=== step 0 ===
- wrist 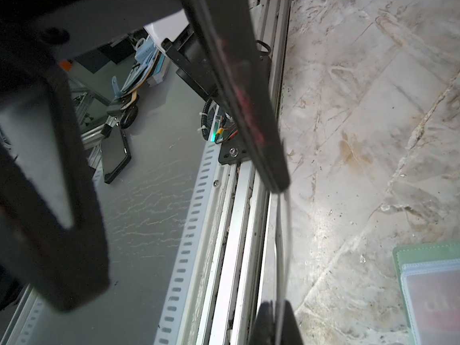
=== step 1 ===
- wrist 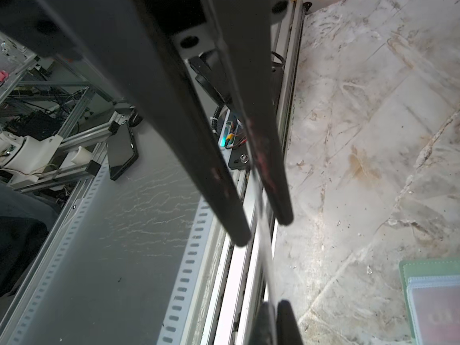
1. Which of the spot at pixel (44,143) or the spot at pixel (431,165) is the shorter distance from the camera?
the spot at pixel (431,165)
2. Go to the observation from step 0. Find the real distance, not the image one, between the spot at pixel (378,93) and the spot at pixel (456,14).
127mm
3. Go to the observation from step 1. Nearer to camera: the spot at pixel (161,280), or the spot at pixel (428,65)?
the spot at pixel (428,65)
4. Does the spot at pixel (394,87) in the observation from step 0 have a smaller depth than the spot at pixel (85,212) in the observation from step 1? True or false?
true
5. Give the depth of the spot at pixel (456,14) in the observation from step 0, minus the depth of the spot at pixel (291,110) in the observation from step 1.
-147mm
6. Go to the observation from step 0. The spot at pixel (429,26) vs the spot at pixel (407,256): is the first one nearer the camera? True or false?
false
